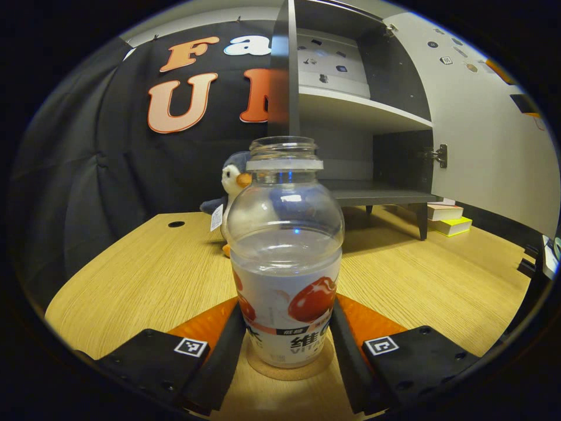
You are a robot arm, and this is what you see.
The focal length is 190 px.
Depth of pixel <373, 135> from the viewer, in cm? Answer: Around 53.8 centimeters
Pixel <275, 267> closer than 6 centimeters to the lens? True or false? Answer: False
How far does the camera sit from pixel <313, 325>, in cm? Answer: Around 9.3 centimeters
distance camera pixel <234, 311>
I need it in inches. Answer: Around 4.3 inches
